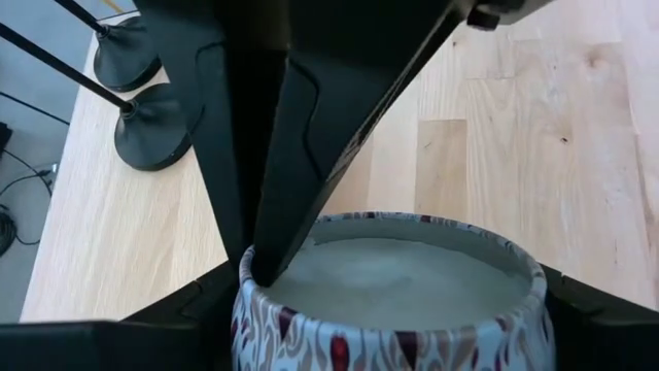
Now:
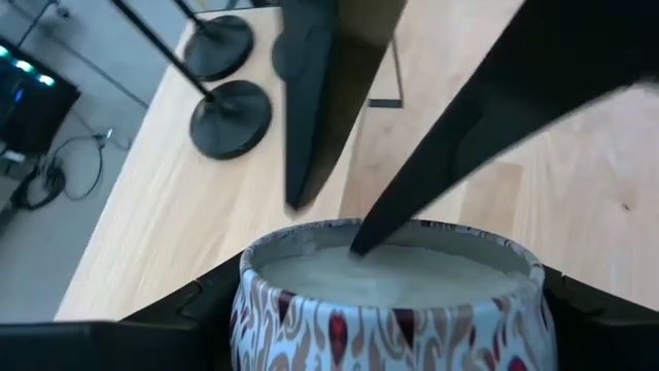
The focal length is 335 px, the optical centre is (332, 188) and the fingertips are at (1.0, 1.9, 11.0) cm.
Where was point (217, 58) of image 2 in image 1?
[130, 64]
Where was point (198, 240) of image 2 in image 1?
[146, 259]
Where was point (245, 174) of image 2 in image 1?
[182, 181]
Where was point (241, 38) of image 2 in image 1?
[148, 39]
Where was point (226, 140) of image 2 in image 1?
[154, 149]
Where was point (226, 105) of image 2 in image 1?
[143, 112]
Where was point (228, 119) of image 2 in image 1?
[150, 126]
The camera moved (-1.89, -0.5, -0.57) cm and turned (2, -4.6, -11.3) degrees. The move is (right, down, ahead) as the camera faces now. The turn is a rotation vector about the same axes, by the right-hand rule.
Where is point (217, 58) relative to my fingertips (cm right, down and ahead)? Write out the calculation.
In image 1: (130, 64)
Lens distortion: small
With the camera's turn undone = (130, 64) rotated by (-2, 4.6, 11.3) degrees = (192, 49)
Parallax in x = 192 − 217 = -25 px
Pixels from centre = 192 − 332 = -140 px
Depth = (focal length × move right − pixels from centre × move ahead) / parallax = (335 × (-1.89) − (-140) × (-0.57)) / (-25) = (-633.15 − 79.8) / (-25) = -712.95 / (-25) = 28.5 cm
Right of the camera = (x − centre x) × depth / focal length = (217 − 332) × 28.5 / 335 = -9.8 cm
Down from the camera = (y − centre y) × depth / focal length = (58 − 188) × 28.5 / 335 = -11.1 cm
From the fingertips = (right, down, depth) − fingertips = (-9.8, -11.1, 28.5) − (1.0, 1.9, 11.0) = (-10.8, -13.0, 17.5) cm
Would the fingertips close on that exact spot? no
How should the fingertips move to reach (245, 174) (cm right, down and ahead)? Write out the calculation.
In image 1: (182, 181)
Lens distortion: small
With the camera's turn undone = (182, 181) rotated by (-2, 4.6, 11.3) degrees = (216, 167)
Parallax in x = 216 − 245 = -29 px
Pixels from centre = 216 − 332 = -116 px
Depth = (focal length × move right − pixels from centre × move ahead) / parallax = (335 × (-1.89) − (-116) × (-0.57)) / (-29) = (-633.15 − 66.12) / (-29) = -699.27 / (-29) = 24.1 cm
Right of the camera = (x − centre x) × depth / focal length = (245 − 332) × 24.1 / 335 = -6.3 cm
Down from the camera = (y − centre y) × depth / focal length = (174 − 188) × 24.1 / 335 = -1.0 cm
From the fingertips = (right, down, depth) − fingertips = (-6.3, -1.0, 24.1) − (1.0, 1.9, 11.0) = (-7.3, -2.9, 13.1) cm
Would the fingertips close on that exact spot? no
